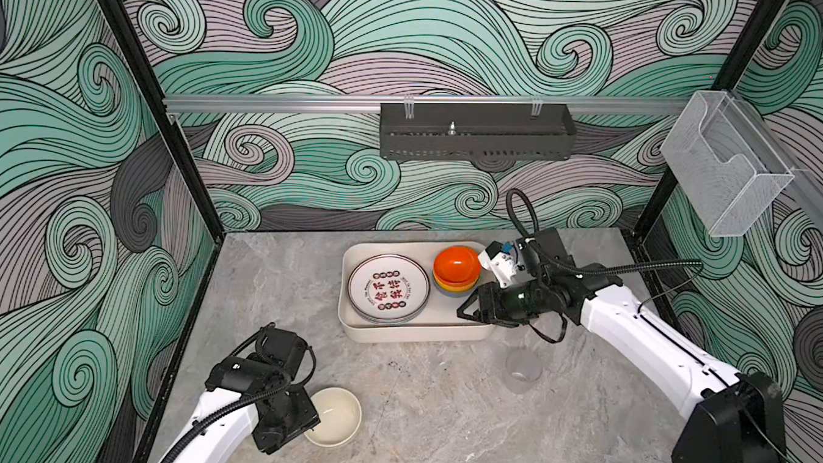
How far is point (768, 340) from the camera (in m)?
0.853
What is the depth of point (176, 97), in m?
0.968
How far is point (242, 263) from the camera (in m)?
1.181
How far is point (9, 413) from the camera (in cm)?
63.0
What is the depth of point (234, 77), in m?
0.952
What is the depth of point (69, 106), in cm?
74.2
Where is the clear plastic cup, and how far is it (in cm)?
(522, 372), 96.5 cm
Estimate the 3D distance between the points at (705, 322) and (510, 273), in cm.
57.8
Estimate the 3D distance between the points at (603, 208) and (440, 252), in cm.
50.7
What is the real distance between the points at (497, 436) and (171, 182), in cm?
93.8
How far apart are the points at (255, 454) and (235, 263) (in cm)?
51.6
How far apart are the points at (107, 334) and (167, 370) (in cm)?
22.0
